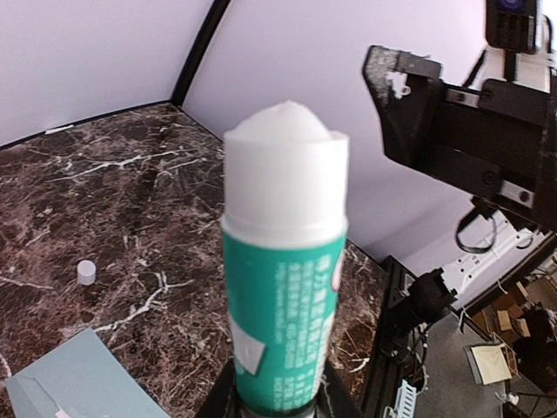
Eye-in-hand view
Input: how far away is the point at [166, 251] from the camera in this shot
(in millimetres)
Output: 417 millimetres
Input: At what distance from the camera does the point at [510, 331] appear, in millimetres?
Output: 2268 millimetres
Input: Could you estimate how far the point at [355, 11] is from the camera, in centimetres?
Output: 53 centimetres
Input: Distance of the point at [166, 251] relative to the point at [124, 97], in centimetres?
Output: 43 centimetres
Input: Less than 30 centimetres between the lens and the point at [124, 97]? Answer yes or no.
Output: no
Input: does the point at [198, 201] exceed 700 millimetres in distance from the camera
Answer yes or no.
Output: no
